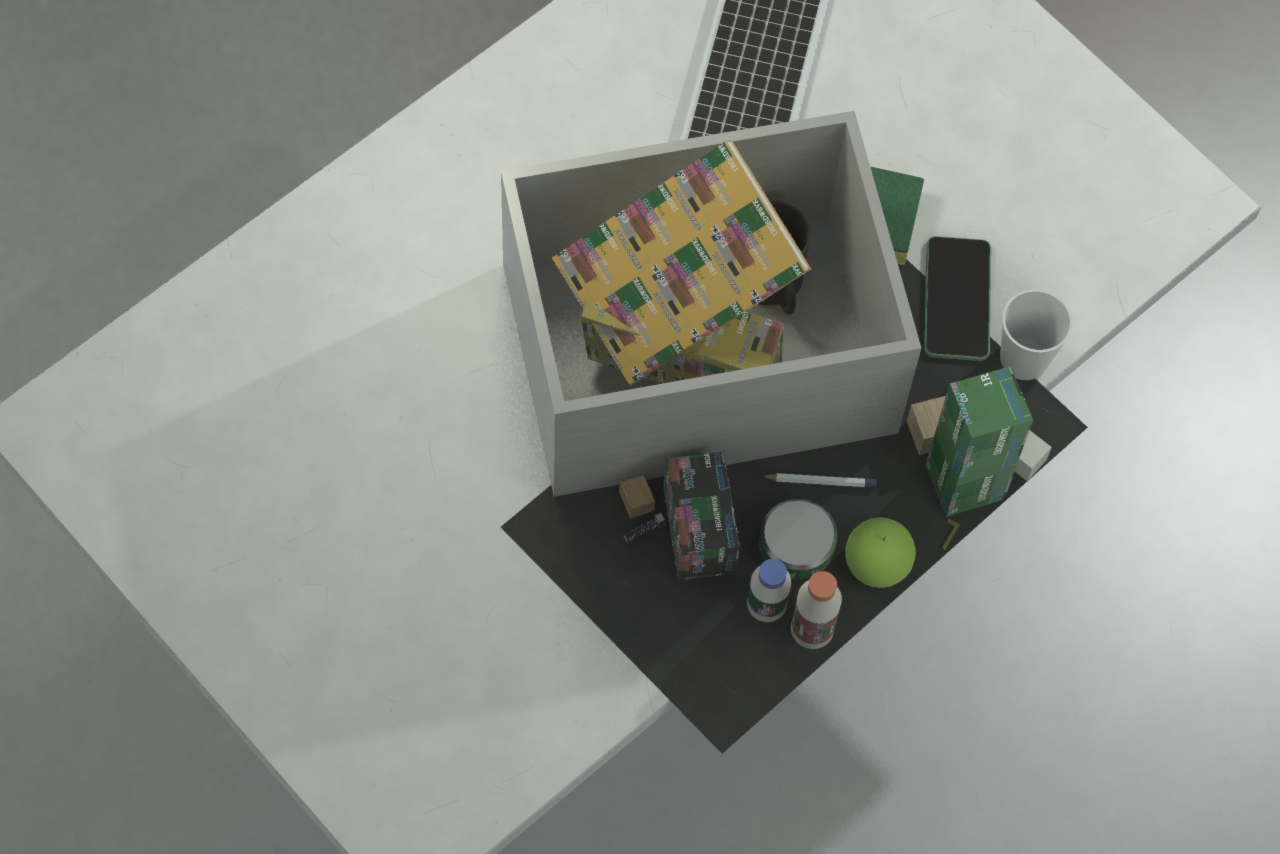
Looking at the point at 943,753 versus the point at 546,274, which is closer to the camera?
the point at 546,274

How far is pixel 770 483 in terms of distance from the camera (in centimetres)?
329.2

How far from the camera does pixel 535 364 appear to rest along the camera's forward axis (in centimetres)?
320.3

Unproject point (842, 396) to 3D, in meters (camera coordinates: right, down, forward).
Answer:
(0.222, -0.033, 3.195)

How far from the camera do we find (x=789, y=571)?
3.223m

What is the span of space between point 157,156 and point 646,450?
1.319 meters

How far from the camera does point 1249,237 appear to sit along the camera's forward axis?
4246mm

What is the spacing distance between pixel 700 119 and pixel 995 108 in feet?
1.175

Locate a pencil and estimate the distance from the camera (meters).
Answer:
[822,480], 3.285 meters

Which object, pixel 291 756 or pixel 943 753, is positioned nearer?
pixel 291 756

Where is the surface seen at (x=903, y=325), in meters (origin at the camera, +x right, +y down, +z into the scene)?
(0.283, -0.109, 3.133)

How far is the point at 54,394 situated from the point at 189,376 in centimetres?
15.3

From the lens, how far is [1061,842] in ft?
12.648

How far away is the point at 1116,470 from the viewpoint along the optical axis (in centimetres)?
408.3

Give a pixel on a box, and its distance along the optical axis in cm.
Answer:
[701,515], 318.5 cm

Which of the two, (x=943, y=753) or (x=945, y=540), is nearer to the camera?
(x=945, y=540)

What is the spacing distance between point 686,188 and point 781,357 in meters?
0.255

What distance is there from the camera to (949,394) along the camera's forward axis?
10.248 feet

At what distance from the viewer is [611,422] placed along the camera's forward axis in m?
3.127
